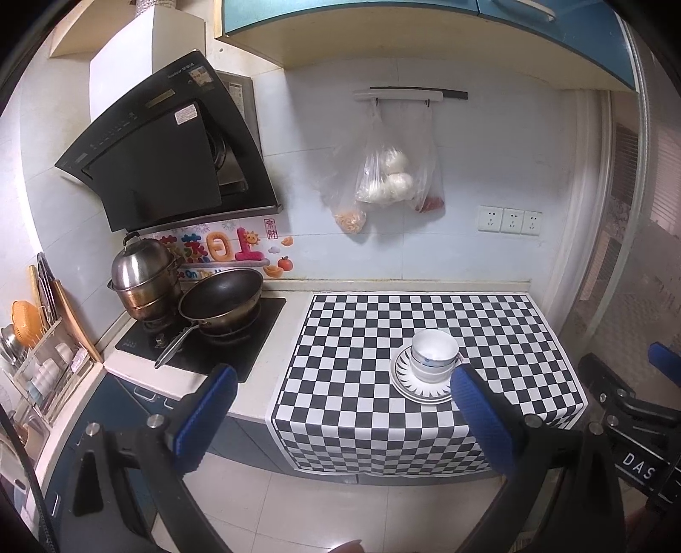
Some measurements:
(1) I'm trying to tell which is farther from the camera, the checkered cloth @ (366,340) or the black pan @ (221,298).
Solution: the black pan
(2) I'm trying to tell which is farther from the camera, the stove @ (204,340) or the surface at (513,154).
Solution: the stove @ (204,340)
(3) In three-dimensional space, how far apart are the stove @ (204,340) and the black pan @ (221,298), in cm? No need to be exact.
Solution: about 19 cm
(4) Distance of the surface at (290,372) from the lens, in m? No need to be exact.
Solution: about 0.77 m
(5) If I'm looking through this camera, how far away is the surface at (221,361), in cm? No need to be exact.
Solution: about 81 cm
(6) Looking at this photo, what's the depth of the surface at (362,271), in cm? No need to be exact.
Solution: about 107 cm
